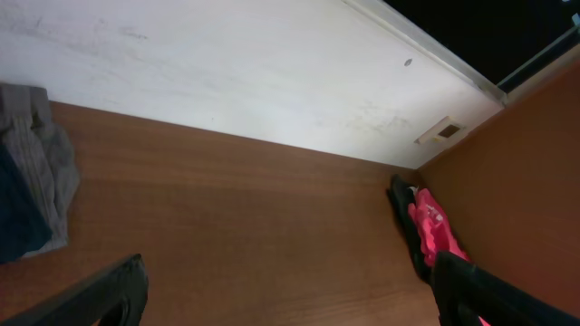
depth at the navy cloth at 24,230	324 mm
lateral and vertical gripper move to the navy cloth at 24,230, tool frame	295 mm to the left and 137 mm down
